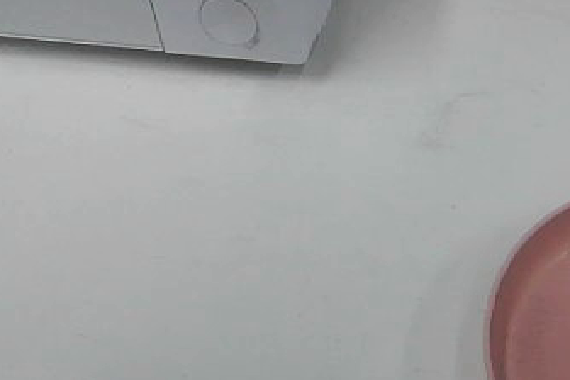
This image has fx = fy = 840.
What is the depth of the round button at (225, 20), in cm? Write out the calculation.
Real span ≈ 3.4 cm
Edge pixels: (201, 20), (257, 20)
Span in pixels = 257 - 201 = 56 px
Distance = focal length × real span / span in pixels = 840 × 3.4 / 56 = 51.0 cm
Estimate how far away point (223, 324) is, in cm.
42.3
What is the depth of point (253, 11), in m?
0.50
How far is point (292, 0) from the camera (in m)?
0.49
